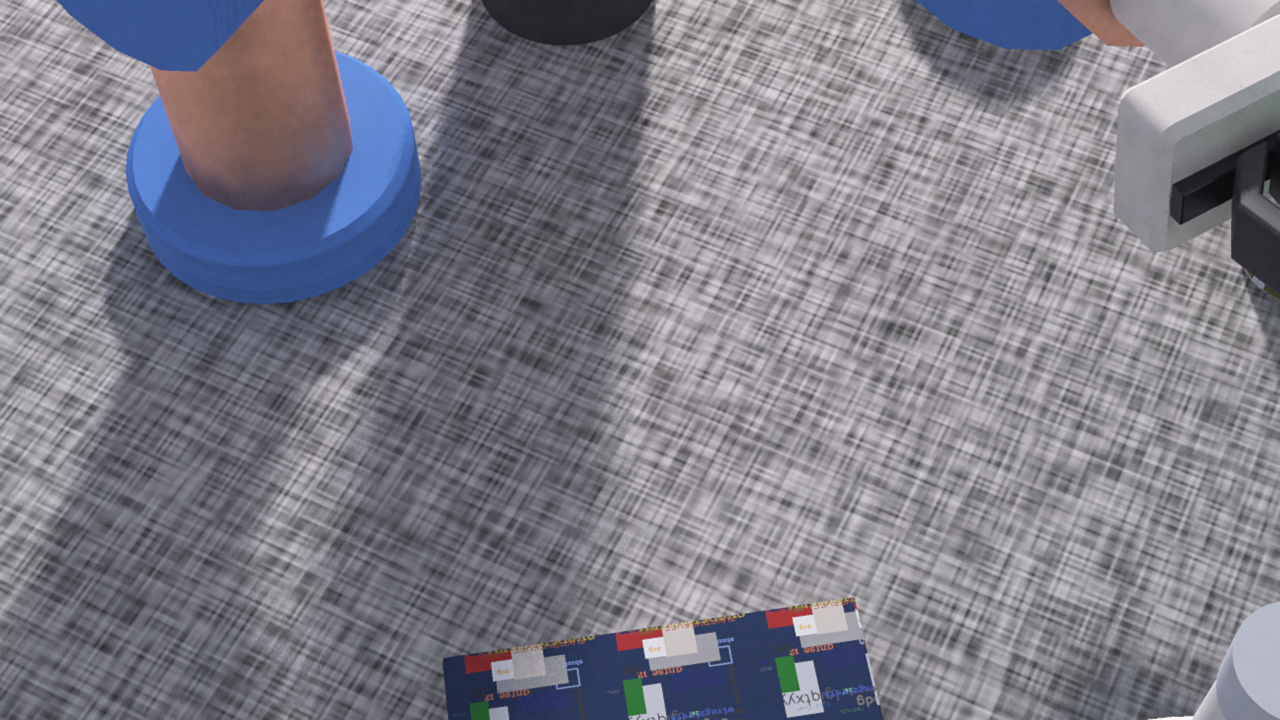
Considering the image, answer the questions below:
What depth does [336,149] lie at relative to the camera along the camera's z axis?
84.9cm

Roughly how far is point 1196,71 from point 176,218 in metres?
0.446

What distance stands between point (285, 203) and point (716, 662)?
0.278 metres

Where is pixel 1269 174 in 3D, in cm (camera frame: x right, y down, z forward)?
(19.2, -5.7, 60.6)

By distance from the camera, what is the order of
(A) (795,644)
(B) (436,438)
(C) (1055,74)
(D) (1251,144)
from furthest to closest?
(C) (1055,74), (B) (436,438), (A) (795,644), (D) (1251,144)

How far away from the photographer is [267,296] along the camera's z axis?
0.856m

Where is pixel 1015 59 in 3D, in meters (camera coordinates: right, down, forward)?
(0.176, -0.141, 0.933)

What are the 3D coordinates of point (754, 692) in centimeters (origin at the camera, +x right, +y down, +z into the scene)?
(4.2, 12.2, 72.9)

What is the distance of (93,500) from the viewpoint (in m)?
0.813

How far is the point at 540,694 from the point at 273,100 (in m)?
0.261

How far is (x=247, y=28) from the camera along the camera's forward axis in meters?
0.762

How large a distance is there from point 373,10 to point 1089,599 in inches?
17.46

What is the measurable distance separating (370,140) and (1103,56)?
0.344m

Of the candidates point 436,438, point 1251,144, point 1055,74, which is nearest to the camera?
point 1251,144

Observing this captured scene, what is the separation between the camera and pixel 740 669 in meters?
0.734

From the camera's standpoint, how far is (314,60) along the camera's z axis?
2.633 ft

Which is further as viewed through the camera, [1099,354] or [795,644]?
[1099,354]

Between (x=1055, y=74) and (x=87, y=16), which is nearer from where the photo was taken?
(x=87, y=16)

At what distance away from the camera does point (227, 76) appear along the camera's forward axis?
0.780m

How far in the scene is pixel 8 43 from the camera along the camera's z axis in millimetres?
957

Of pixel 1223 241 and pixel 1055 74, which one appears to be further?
pixel 1055 74

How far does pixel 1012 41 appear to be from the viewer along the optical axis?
0.716 m

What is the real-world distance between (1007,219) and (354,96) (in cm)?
29.5
